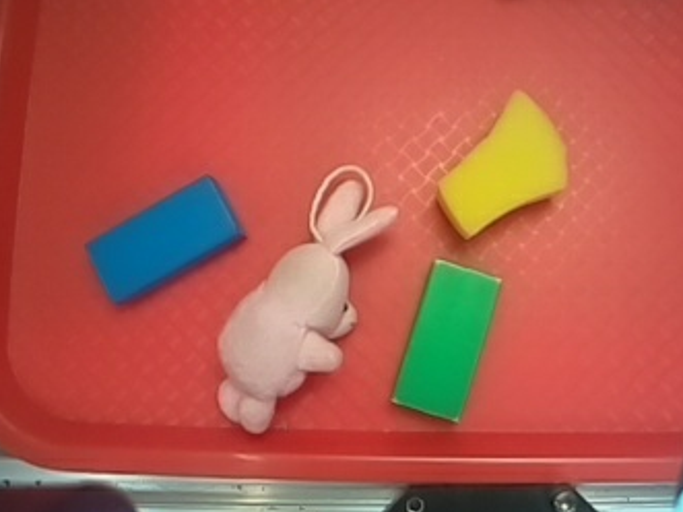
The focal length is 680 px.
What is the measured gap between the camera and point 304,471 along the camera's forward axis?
26.0cm

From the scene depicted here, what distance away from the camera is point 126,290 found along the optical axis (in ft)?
0.921

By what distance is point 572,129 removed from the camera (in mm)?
272

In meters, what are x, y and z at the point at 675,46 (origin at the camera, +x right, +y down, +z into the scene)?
(0.140, -0.089, 0.271)

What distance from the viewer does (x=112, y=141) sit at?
0.298m

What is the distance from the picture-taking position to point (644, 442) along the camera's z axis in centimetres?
25.1

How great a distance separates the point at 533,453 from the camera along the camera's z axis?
0.251 m

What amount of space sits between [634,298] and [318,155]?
141mm

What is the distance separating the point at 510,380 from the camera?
26.5 centimetres

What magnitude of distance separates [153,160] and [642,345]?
0.215m

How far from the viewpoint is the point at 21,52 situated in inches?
12.03

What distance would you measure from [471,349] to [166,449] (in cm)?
12.3

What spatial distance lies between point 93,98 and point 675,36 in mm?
250

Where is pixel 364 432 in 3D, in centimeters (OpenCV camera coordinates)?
(0.8, 6.9, 26.9)

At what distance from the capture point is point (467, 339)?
0.259 meters

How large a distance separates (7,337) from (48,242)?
43mm

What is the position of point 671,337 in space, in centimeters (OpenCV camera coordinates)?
(13.1, 3.3, 25.9)

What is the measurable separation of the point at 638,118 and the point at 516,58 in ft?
0.186
